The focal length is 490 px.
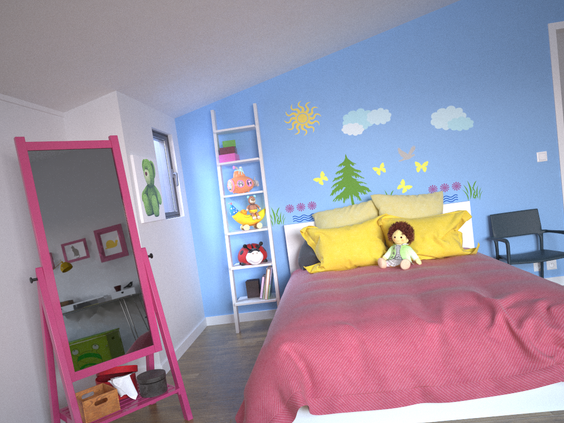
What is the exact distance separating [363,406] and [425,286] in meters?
0.87

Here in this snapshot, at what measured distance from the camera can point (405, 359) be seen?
80.5 inches

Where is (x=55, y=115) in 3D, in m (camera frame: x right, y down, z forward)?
(-1.38, -0.58, 3.01)

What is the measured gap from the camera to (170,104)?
3.81m

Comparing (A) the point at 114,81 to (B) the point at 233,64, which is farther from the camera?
(B) the point at 233,64

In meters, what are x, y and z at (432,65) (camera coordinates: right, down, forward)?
(1.23, -1.20, 4.09)

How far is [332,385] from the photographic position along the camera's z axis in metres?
2.04

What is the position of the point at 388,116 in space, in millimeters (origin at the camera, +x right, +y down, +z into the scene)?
(886, -793, 4133)

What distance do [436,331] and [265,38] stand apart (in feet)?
6.89

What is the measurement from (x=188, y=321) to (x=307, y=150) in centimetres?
173

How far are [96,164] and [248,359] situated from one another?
5.32ft

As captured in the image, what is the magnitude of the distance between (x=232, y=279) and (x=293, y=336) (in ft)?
6.08

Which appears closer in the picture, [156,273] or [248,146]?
[156,273]

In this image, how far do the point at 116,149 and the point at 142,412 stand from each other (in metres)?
1.41

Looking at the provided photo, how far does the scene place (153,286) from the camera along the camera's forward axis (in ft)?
8.27

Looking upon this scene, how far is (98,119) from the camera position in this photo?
3.09m

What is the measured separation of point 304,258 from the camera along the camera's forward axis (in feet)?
12.7

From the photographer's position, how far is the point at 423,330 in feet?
6.93

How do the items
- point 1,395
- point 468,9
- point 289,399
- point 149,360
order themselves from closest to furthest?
point 289,399 → point 1,395 → point 149,360 → point 468,9

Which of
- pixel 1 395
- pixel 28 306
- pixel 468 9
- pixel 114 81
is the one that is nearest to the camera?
pixel 1 395

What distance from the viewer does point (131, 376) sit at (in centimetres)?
244

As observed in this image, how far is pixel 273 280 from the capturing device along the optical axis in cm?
427
